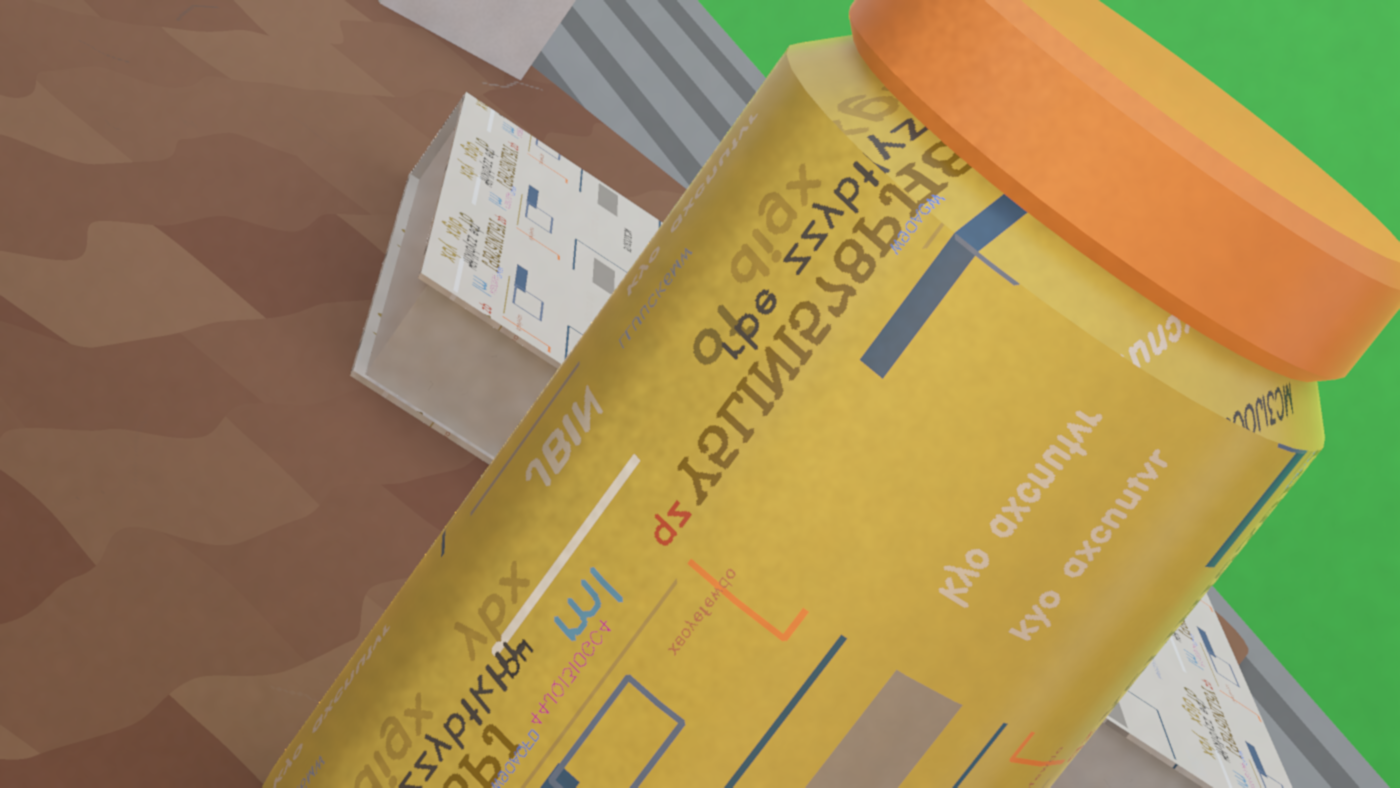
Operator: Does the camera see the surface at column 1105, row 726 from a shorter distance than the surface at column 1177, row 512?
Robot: no
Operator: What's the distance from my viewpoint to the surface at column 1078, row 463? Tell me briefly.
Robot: Estimated at 11.5 in.
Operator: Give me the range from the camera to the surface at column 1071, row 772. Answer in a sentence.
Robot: The surface at column 1071, row 772 sits about 20.1 in away.
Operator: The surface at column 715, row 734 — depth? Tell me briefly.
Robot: 11.8 in or so.
